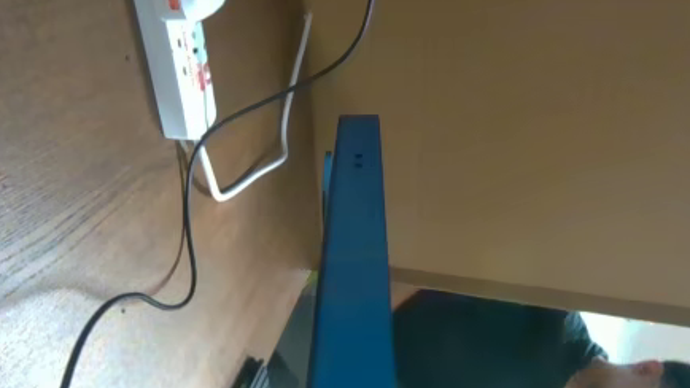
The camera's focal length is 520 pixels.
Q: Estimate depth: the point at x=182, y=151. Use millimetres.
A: 490 mm
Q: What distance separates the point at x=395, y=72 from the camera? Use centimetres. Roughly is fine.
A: 78 cm
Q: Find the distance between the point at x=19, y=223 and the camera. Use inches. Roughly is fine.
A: 13 in
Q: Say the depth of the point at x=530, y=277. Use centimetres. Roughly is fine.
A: 87 cm
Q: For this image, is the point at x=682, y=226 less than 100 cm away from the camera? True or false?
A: true
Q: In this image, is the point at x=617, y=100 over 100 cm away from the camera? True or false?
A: false
